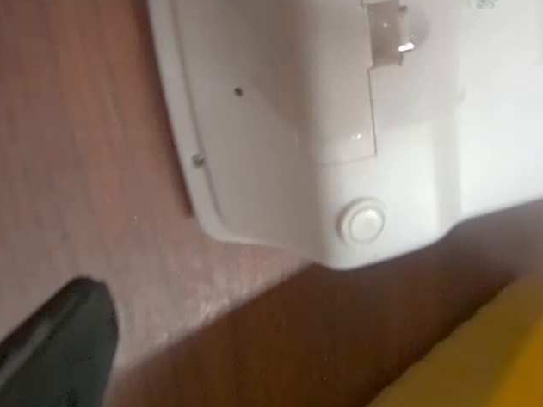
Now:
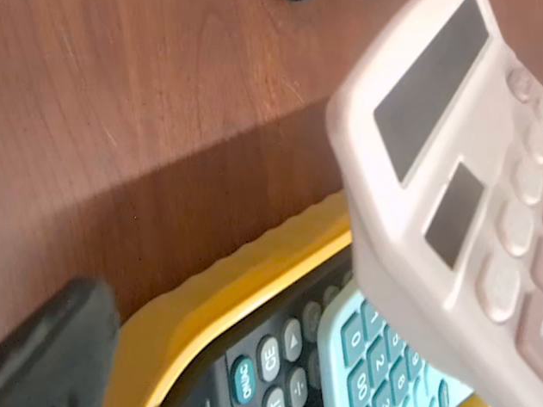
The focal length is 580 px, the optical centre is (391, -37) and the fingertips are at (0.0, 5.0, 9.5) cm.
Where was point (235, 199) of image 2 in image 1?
[343, 337]
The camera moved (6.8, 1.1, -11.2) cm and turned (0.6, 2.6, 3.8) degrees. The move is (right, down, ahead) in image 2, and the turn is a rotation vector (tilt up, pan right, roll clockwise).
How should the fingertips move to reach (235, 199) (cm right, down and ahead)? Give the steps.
Same point in image 1: (343, 337)
Lens distortion: small
With the camera's turn undone = (343, 337) rotated by (-0.6, -2.6, -3.8) degrees = (341, 350)
Shift in y = 350 - 199 = 151 px
Pixels from centre = 350 - (-37) = 387 px
Depth = (focal length × move down - pixels from centre × move ahead) / shift = (580 × 1.1 - 387 × (-11.2)) / 151 = (638 - (-4334.4)) / 151 = 4972.4 / 151 = 32.9 cm
Right of the camera ≈ -8.9 cm
Down from the camera ≈ 12.5 cm
From the fingertips = (right, down, depth) - fingertips = (-8.9, 12.5, 32.9) - (0.0, 5.0, 9.5) = (-8.9, 7.5, 23.4) cm
Between the fingers? no
